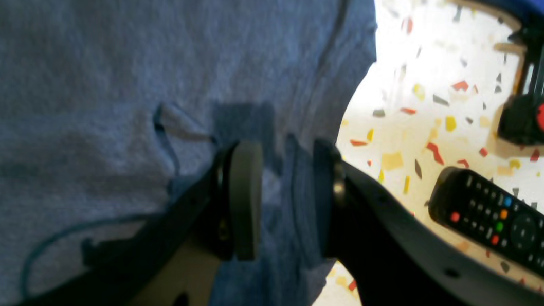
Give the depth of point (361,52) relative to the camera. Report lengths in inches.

8.1

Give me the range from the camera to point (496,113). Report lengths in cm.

23.2

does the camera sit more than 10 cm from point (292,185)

yes

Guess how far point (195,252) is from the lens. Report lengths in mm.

74

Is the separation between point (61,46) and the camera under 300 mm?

yes

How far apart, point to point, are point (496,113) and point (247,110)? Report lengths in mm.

213

